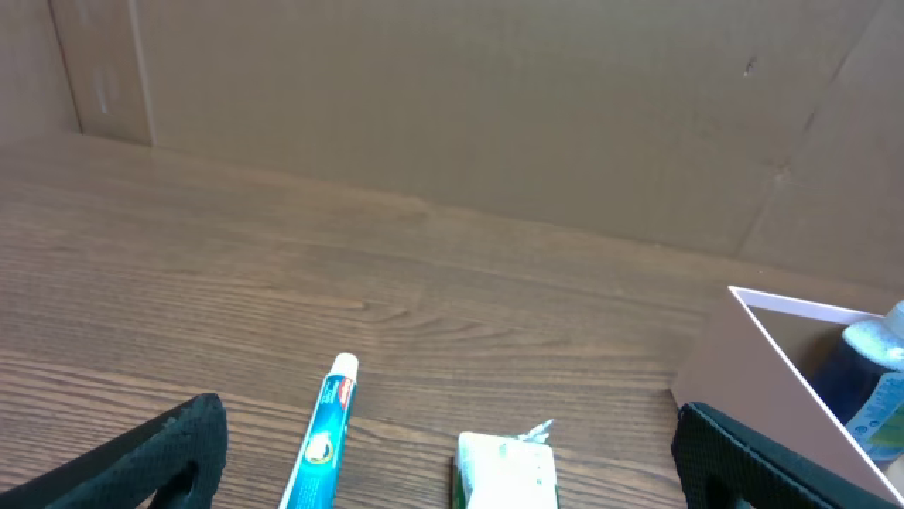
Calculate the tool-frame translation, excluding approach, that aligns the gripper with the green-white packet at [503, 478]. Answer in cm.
Move the gripper 2.8 cm right and 14.3 cm down.
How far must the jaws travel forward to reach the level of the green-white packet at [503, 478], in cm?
9.7 cm.
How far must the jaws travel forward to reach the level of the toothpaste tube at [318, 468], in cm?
9.8 cm.
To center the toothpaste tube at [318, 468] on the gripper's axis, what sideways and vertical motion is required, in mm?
The sideways and vertical offset from the gripper's axis to the toothpaste tube at [318, 468] is 72 mm left and 137 mm down.
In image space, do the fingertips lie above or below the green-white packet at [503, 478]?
The fingertips appear above the green-white packet at [503, 478] in the camera image.
